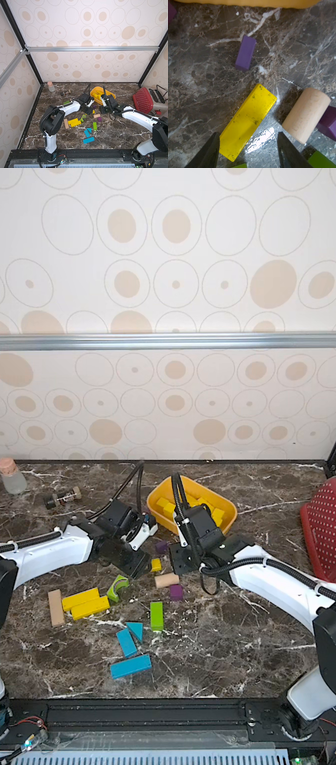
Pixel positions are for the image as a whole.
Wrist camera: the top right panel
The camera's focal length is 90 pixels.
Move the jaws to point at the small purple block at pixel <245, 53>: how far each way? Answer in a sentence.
It needs 0.4cm to the left and 7.0cm up.
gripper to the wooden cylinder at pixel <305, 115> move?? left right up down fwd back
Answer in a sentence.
That's 6.6cm to the right, 0.8cm up and 1.9cm forward.
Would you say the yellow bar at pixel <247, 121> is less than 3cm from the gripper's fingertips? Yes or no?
Yes
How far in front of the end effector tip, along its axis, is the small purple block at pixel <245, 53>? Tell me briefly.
About 3.7cm along the axis.
